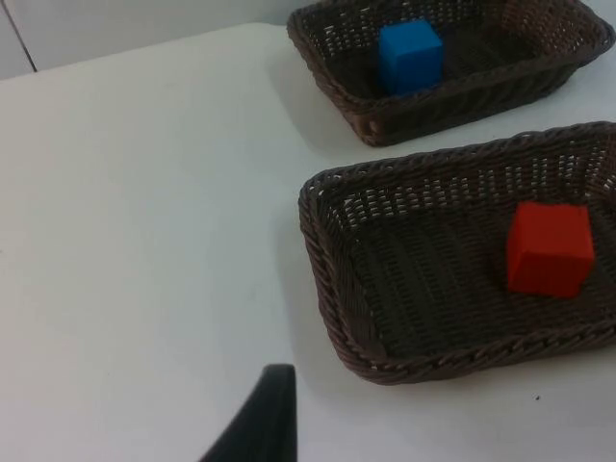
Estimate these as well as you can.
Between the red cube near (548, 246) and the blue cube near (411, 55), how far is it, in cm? That's roughly 24.9 cm.
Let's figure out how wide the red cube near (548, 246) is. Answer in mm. I'd estimate 62 mm.
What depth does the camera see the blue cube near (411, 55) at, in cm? It's roughly 57.1 cm from the lens.
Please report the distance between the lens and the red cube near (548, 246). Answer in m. About 0.418 m from the camera.
